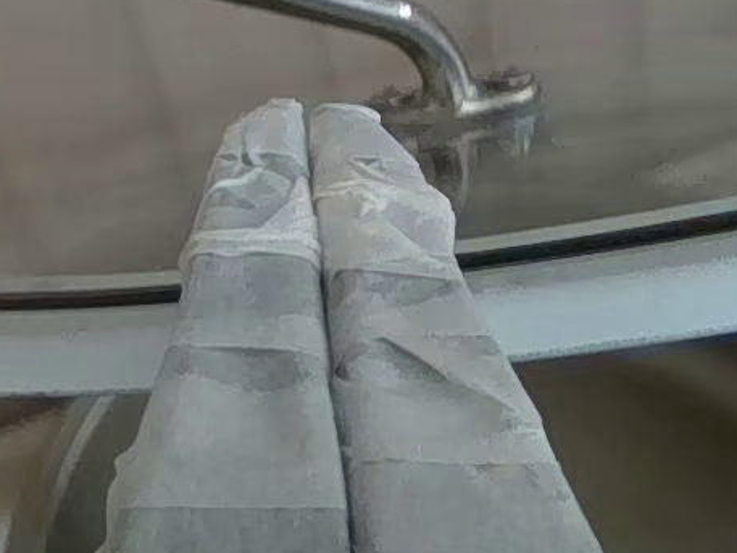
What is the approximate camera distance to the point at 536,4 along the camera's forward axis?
1.645 ft

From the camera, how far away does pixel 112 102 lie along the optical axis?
45.0cm

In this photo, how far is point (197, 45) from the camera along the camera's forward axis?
44.9 cm

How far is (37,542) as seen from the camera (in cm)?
36.4

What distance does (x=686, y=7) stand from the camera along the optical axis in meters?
0.533

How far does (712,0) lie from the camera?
537 mm
